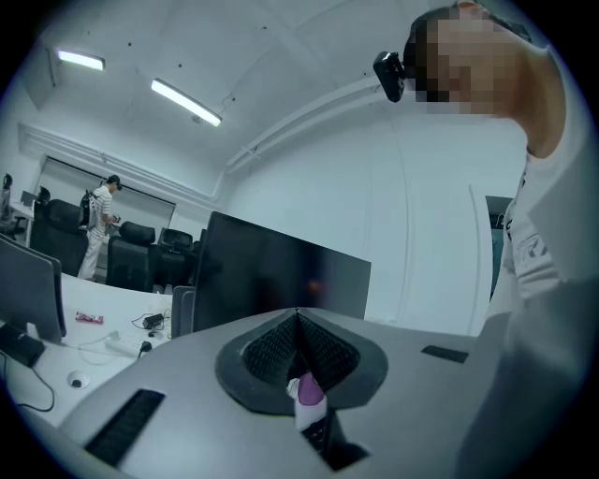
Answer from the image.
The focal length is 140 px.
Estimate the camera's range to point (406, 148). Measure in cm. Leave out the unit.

98.7

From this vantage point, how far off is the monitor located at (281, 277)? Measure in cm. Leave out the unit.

28.0

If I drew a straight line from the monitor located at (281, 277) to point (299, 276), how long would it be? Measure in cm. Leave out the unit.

5.0

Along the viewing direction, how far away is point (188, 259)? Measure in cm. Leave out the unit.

124.2

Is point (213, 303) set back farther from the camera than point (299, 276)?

No

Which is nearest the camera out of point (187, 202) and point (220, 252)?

point (220, 252)

